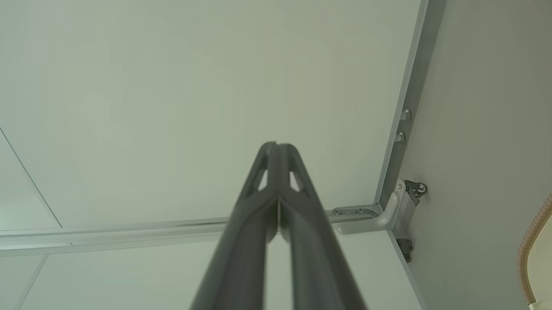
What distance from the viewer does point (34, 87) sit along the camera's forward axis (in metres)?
0.754

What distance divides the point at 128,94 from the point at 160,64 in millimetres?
130

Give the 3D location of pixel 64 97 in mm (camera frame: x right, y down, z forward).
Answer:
(-566, -154, 779)

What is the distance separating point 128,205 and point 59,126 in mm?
349

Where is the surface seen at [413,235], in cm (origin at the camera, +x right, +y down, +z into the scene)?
(45.9, 26.7, 105.0)

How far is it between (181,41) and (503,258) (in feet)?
2.890

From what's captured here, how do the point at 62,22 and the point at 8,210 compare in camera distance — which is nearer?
the point at 62,22

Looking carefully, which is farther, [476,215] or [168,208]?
[168,208]

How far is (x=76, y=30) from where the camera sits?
0.682m

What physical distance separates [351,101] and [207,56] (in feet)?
1.402

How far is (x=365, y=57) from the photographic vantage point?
2.619 feet

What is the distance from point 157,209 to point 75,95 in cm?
47.0

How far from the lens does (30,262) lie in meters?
0.969

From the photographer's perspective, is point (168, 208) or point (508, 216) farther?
point (168, 208)

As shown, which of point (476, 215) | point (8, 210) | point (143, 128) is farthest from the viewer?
point (8, 210)

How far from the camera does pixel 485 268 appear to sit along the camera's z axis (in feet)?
2.391

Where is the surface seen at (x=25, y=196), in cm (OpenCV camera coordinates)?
(-81.1, 13.7, 96.2)

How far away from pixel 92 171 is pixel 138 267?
0.331 metres

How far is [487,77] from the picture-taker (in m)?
0.643

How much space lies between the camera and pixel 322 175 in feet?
3.438

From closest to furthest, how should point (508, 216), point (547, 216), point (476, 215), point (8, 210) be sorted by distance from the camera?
point (547, 216)
point (508, 216)
point (476, 215)
point (8, 210)

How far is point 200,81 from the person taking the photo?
795mm

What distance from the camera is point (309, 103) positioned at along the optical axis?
872mm
